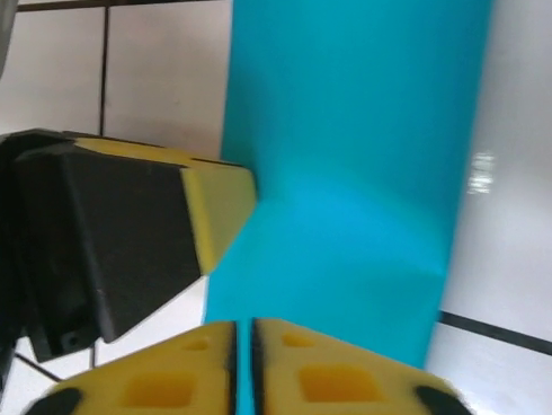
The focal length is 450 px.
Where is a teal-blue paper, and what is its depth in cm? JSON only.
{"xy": [355, 64], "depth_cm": 14.2}
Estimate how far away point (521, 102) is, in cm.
12.1
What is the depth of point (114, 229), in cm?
12.7
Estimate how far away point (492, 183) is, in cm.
12.7
